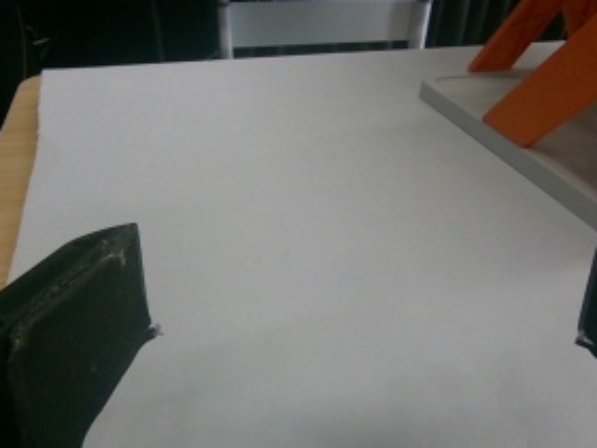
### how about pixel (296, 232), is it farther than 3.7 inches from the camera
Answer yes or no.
Yes

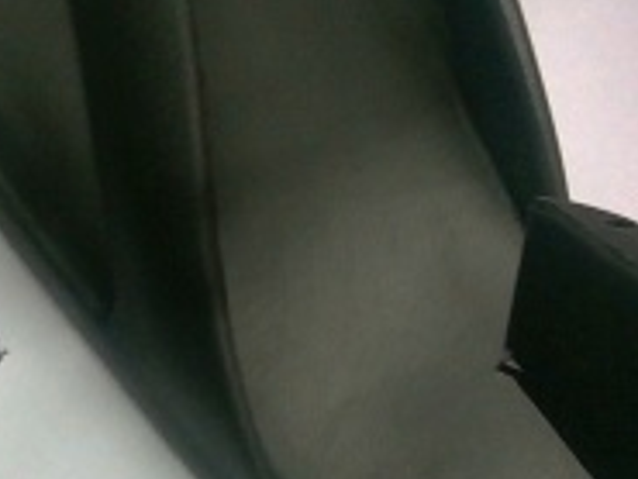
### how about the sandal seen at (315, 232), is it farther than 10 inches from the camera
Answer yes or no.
No

